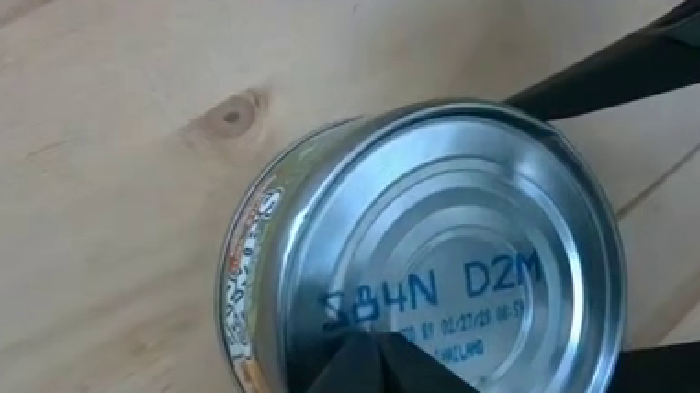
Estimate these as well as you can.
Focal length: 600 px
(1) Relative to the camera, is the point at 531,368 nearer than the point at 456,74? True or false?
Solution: True.
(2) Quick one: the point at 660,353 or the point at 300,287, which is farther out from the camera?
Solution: The point at 660,353.
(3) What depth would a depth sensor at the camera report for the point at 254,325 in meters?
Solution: 0.106 metres.
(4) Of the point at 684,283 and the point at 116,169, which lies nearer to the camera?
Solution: The point at 116,169.
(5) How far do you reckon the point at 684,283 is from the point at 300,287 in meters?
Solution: 0.149 metres.
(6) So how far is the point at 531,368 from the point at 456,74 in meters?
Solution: 0.075 metres.
